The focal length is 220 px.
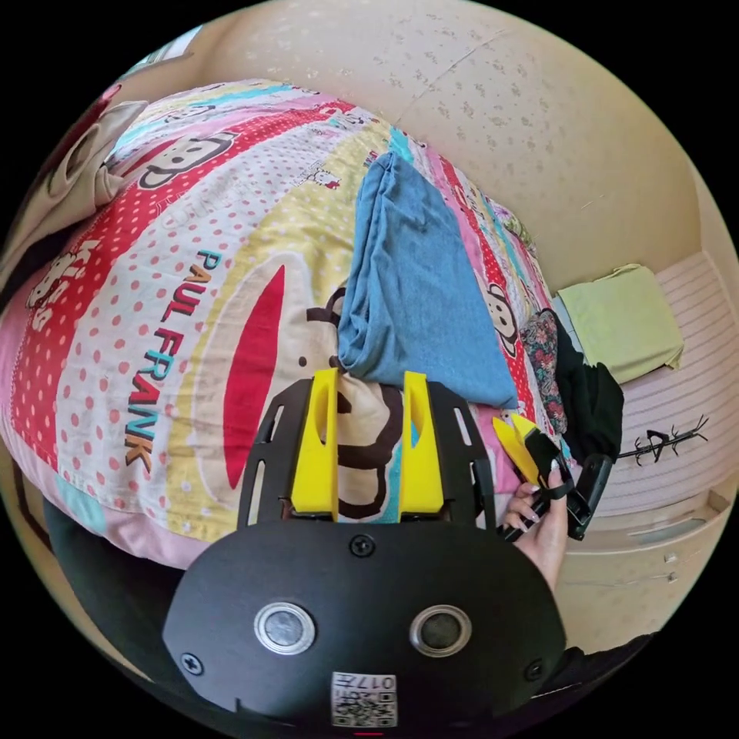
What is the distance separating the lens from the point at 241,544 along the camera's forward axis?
0.139ft

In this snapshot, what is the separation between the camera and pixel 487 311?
41.7cm

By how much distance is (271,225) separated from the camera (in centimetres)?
21.0

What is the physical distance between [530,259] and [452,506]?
1.799m

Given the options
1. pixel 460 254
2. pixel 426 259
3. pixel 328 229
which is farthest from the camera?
pixel 460 254

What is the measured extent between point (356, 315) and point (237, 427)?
0.496 feet

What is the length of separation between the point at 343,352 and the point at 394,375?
0.189ft

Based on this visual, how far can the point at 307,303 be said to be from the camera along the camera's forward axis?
20.4 centimetres

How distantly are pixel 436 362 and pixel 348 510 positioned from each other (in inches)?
7.88

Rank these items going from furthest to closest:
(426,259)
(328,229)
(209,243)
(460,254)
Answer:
(460,254) → (426,259) → (328,229) → (209,243)

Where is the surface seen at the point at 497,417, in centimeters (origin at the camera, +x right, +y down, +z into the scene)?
(22.1, 7.0, 34.0)

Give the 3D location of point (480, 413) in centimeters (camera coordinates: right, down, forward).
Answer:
(17.5, 5.8, 32.1)

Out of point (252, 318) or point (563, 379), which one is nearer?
point (252, 318)

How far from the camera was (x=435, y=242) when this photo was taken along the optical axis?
400mm

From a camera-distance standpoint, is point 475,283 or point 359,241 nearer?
point 359,241

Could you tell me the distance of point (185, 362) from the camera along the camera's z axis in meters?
0.132

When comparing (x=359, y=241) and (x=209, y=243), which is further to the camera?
(x=359, y=241)

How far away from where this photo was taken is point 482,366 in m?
0.329

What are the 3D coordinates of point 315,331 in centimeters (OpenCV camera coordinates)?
(-5.3, -4.4, 20.0)

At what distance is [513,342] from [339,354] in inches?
19.69

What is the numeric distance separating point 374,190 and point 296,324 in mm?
317

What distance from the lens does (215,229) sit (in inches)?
6.66

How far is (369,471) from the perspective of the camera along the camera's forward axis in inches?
7.41
